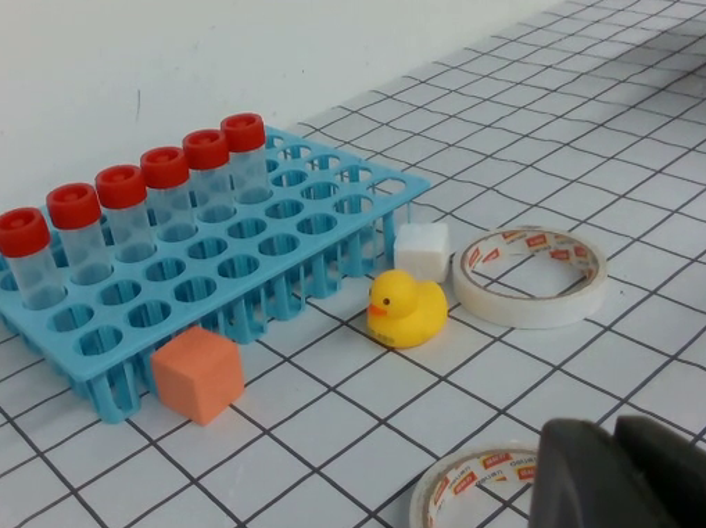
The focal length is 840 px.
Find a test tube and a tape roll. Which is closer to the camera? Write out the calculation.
Test tube: pixel (20, 230), depth ≈ 45.0 cm
Tape roll: pixel (494, 306), depth ≈ 49.8 cm
Depths: 45.0 < 49.8
Closer to the camera: test tube
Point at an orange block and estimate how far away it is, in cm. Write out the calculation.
Position in the image: (199, 376)
Edge pixels: (164, 404), (233, 342)
Size in pixels = √((233 − 164)² + (404 − 342)²) = 93 px
Real size ≈ 5.2 cm
Depth = focal length × real size / size in pixels = 840 × 5.2 / 93 = 47.0 cm
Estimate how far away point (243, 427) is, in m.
0.45
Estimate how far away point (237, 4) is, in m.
0.71
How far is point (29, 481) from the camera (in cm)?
43.1
